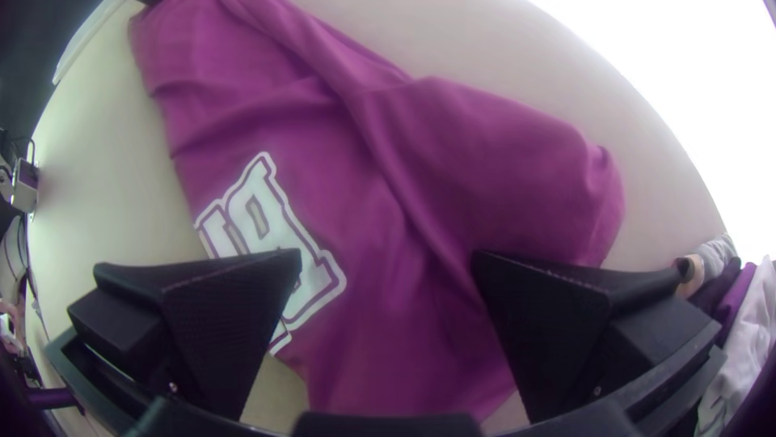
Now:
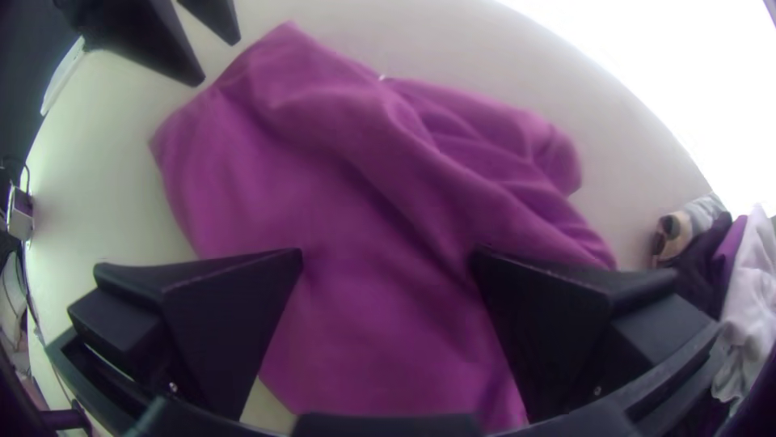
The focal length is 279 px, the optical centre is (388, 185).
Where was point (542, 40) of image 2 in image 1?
[585, 57]
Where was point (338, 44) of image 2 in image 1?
[374, 37]
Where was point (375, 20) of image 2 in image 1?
[415, 15]
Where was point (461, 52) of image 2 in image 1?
[504, 61]
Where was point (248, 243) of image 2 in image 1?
hidden
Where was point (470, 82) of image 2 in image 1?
[512, 97]
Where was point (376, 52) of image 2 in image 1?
[415, 51]
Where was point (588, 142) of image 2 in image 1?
[621, 173]
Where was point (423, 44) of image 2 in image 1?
[466, 49]
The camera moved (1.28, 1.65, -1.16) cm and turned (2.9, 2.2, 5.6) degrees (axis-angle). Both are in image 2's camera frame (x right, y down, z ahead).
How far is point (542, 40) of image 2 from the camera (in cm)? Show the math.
In image 1: (585, 57)
Lens distortion: too large to triangulate
Depth ≈ 21.9 cm
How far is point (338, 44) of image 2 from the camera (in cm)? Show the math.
In image 1: (374, 37)
Lens distortion: too large to triangulate
Depth ≈ 20.7 cm
